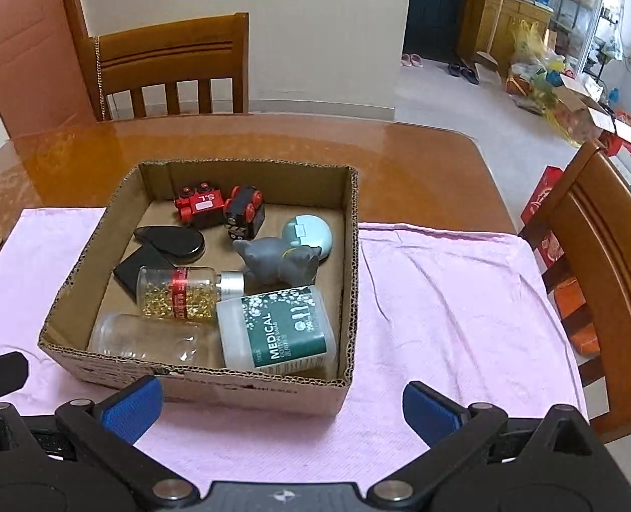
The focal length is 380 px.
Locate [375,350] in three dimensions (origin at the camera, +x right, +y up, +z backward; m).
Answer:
(0.056, -0.087, -0.336)

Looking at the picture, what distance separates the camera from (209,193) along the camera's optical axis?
0.401m

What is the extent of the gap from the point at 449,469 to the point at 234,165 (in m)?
0.381

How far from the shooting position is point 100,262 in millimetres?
329

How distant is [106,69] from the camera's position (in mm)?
689

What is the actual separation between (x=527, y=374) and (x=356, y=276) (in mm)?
211

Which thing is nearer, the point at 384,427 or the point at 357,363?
the point at 384,427

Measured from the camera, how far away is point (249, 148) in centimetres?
53.7

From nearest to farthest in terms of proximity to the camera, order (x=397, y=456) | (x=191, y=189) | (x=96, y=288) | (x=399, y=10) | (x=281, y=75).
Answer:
(x=397, y=456)
(x=96, y=288)
(x=191, y=189)
(x=399, y=10)
(x=281, y=75)

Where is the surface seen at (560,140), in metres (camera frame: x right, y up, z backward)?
(1.901, 0.939, -2.337)

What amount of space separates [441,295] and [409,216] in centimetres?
12.1

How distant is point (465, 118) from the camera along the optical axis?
7.460 feet

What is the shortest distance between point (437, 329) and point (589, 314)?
0.270m

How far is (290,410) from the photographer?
0.278 meters

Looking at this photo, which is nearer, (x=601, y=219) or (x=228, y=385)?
(x=228, y=385)

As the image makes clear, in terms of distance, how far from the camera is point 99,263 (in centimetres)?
32.7

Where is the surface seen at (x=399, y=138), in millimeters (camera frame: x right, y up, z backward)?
(139, 195, -583)

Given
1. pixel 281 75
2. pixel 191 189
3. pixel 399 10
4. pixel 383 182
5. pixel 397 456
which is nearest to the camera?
pixel 397 456

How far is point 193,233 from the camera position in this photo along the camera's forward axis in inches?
15.03

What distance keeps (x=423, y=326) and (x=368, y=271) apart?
0.276 feet

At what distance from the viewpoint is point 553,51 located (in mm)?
2644

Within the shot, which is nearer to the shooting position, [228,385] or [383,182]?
[228,385]

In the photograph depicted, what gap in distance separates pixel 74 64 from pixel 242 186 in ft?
6.618
